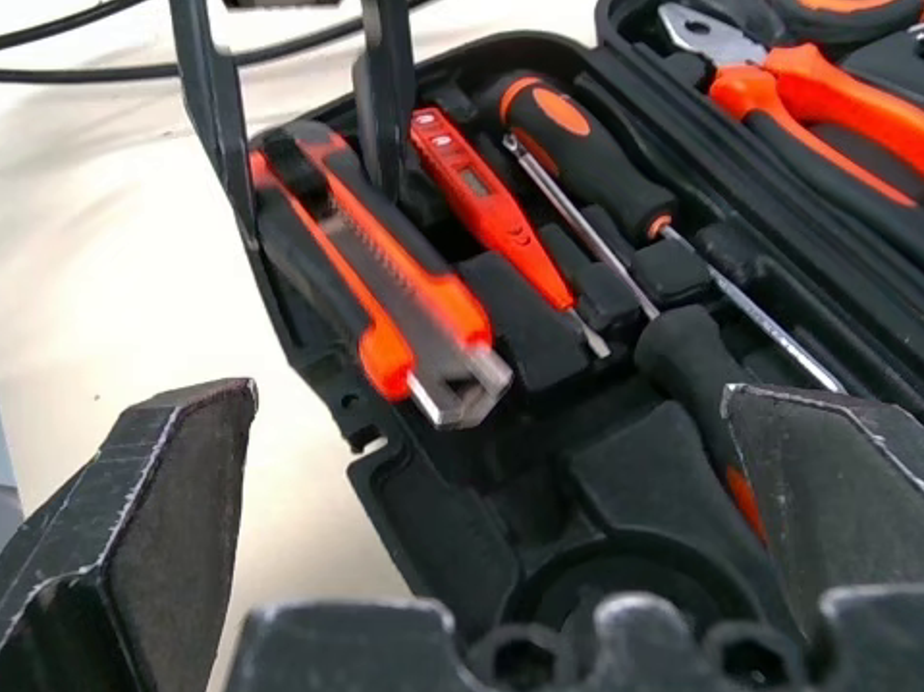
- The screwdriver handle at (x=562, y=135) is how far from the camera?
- Estimated at 25.7 centimeters.
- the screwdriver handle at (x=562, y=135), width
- I'd estimate 2.2 centimeters.
